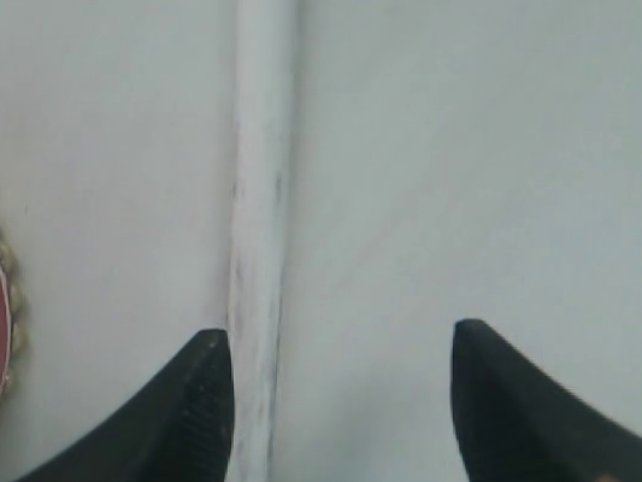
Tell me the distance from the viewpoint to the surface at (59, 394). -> Around 181 millimetres.
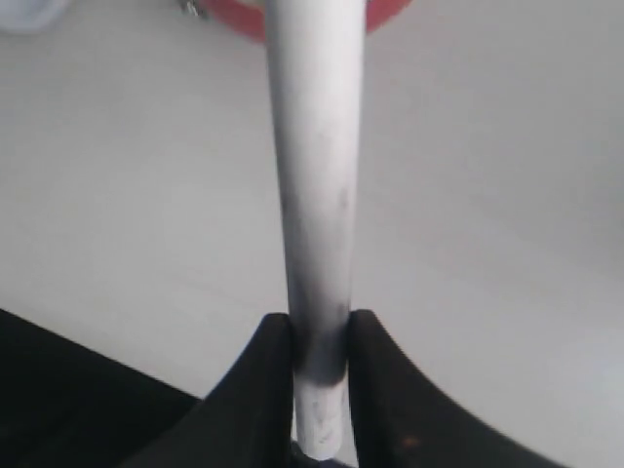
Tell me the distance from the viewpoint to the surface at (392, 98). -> Around 287 millimetres.
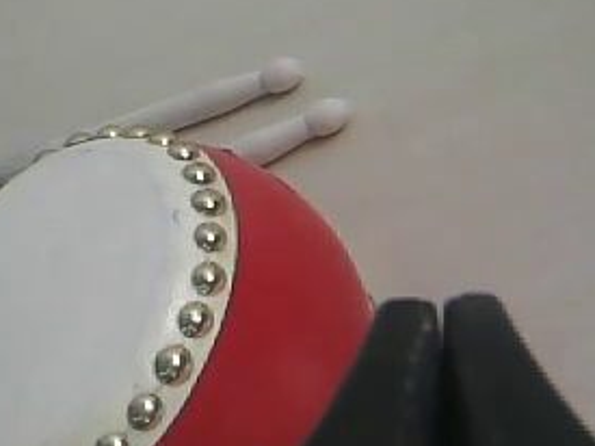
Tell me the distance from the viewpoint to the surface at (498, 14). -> Around 405 millimetres.
